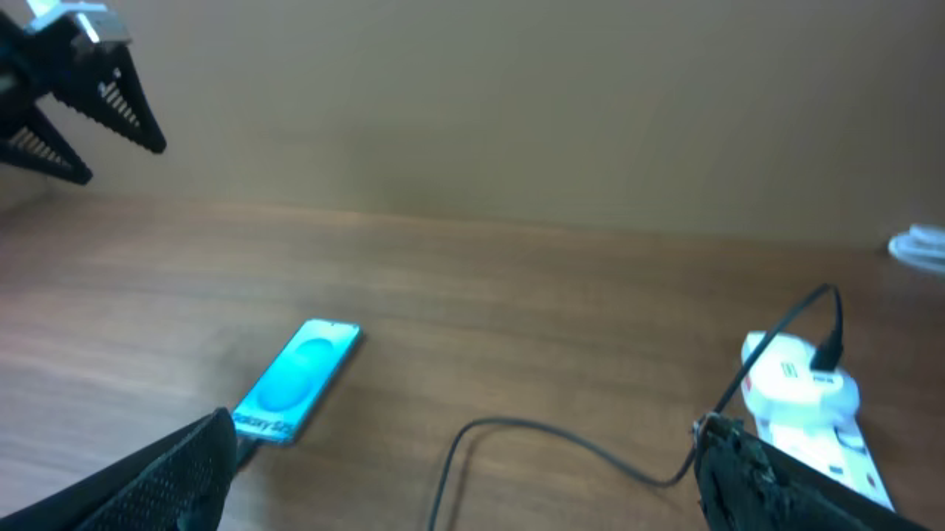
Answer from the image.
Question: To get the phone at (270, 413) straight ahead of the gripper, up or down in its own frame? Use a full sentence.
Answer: To aim directly at the phone at (270, 413), the end effector must shift, in its own frame, down.

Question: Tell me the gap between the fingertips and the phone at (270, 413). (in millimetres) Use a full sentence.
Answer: The distance from the fingertips to the phone is 373 millimetres.

